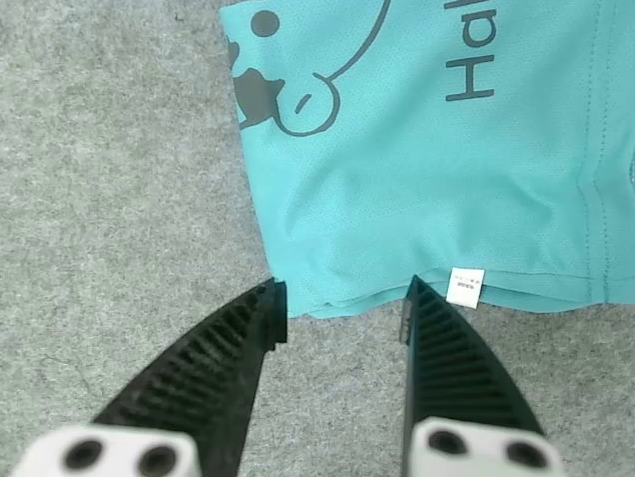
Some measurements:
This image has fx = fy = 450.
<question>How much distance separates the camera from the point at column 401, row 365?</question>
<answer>About 24.5 centimeters</answer>
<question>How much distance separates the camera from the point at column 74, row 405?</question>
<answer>About 26.0 centimeters</answer>
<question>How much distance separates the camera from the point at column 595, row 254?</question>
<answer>About 18.4 centimeters</answer>
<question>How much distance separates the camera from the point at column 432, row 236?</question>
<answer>About 19.6 centimeters</answer>
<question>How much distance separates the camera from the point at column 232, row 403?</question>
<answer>About 9.1 centimeters</answer>
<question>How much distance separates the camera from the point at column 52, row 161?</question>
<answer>About 21.4 centimeters</answer>
